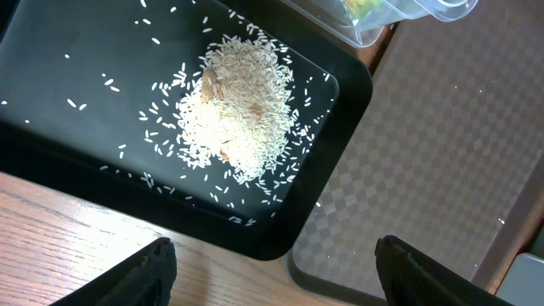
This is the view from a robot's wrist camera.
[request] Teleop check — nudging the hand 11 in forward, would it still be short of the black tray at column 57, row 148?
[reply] No
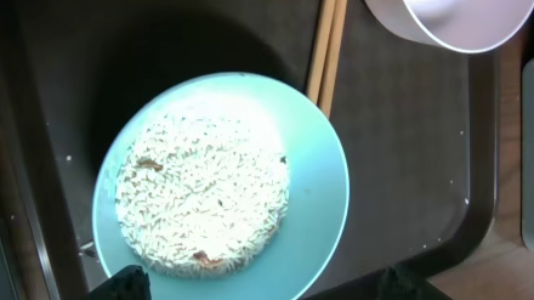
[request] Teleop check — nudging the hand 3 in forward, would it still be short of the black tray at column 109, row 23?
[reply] Yes
